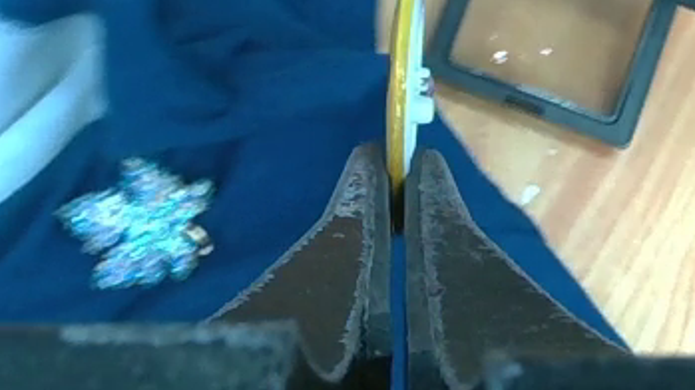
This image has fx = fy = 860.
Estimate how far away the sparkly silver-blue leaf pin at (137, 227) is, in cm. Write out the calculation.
True size ≈ 3.7 cm
Endpoints: (90, 252), (212, 189)
Size in pixels = √((212 - 90)² + (252 - 189)²) = 137 px
Depth = focal length · true size / size in pixels = 860 · 3.7 / 137 = 23.2 cm
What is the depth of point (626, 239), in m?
0.27
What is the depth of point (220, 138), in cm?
22.2
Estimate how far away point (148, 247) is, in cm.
23.7
